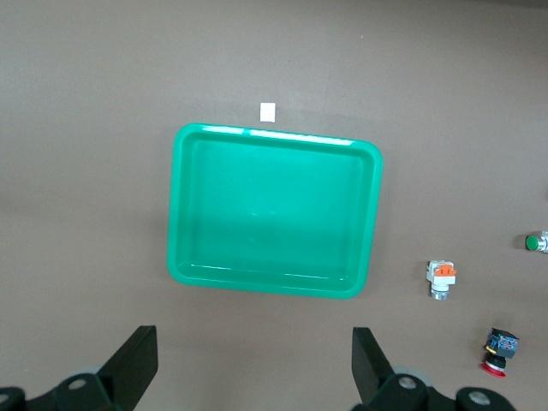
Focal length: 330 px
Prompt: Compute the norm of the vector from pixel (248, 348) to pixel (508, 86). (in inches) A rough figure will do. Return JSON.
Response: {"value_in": 25}

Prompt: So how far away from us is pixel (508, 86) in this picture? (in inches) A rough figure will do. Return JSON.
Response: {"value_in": 21}

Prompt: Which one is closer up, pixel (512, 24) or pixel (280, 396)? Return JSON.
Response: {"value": "pixel (512, 24)"}

